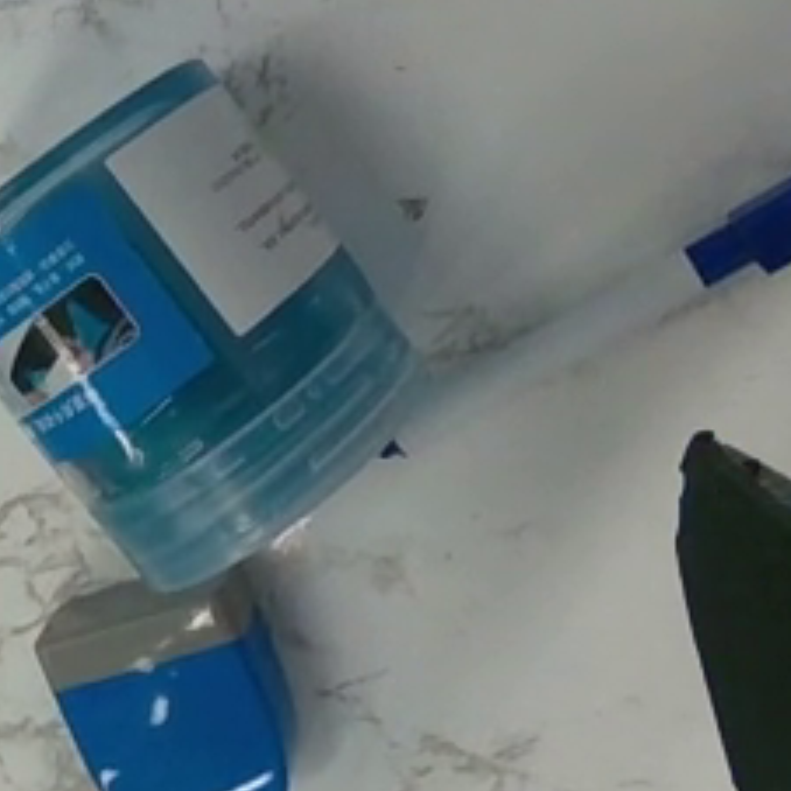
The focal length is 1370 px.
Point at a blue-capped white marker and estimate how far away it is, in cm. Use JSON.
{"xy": [680, 278], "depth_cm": 26.2}
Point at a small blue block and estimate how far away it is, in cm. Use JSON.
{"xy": [183, 733], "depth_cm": 27.6}
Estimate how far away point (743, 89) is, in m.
0.258
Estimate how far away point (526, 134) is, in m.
0.265
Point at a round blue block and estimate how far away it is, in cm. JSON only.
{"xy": [173, 327], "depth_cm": 21.5}
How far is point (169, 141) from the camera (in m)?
0.219
